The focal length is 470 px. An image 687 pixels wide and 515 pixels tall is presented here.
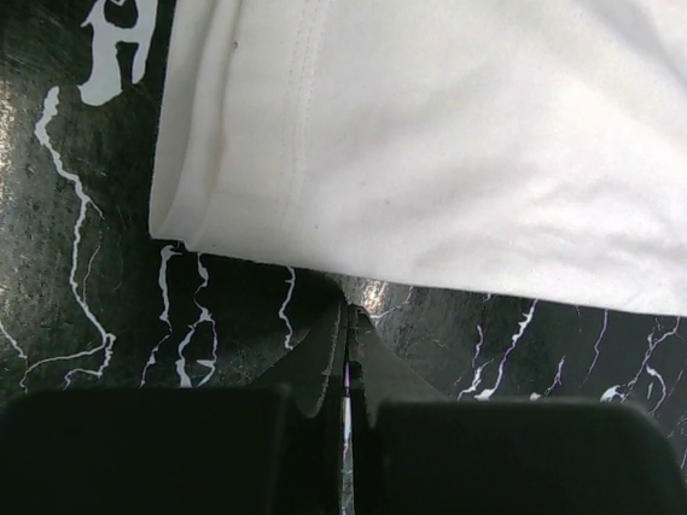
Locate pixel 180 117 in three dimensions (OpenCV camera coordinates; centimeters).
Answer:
(-3.9, -3.3, 11.2)

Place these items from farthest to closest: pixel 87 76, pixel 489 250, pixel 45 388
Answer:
pixel 489 250
pixel 45 388
pixel 87 76

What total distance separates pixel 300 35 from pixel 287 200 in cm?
4.1

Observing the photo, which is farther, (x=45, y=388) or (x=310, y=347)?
(x=45, y=388)

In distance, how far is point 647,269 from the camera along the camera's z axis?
20.1 cm

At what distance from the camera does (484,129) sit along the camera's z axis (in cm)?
14.8

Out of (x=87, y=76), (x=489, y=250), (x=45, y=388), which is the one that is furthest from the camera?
(x=489, y=250)

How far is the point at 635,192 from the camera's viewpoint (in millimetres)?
186

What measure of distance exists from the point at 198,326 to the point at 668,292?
20.6cm

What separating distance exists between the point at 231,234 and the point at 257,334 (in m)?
0.036

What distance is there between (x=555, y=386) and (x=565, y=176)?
10.3 cm

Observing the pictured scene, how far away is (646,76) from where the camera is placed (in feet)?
0.549

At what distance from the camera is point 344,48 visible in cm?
12.2

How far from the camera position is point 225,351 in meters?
0.142

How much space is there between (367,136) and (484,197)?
0.048 meters

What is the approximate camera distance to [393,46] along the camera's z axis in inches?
4.98

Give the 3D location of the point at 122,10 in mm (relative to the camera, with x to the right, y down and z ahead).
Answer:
(-48, -54, 103)

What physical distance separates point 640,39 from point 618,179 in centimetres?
5.0

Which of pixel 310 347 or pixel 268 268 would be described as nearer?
pixel 310 347

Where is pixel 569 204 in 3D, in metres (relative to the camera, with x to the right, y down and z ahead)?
(0.084, -0.020, 0.172)

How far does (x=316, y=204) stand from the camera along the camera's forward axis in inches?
5.17

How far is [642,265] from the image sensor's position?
0.653 feet

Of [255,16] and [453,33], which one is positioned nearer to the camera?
[255,16]
